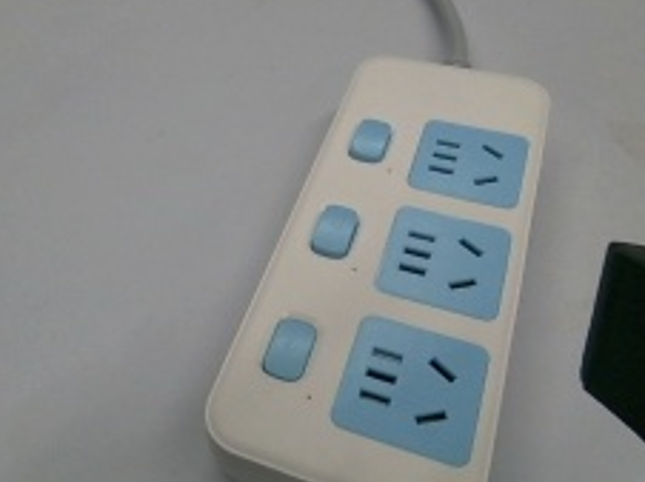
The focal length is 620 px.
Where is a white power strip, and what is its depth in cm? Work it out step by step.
Pixel: (355, 397)
Edge pixels: (260, 288), (510, 333)
Apparent span = sqrt((510 - 260)^2 + (333 - 288)^2) = 254 px
Physical span ≈ 6.9 cm
Distance from the camera = focal length * physical span / apparent span = 620 * 6.9 / 254 = 16.8 cm
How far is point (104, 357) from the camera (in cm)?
20.6
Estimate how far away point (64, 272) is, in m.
0.229
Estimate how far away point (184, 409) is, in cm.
19.3
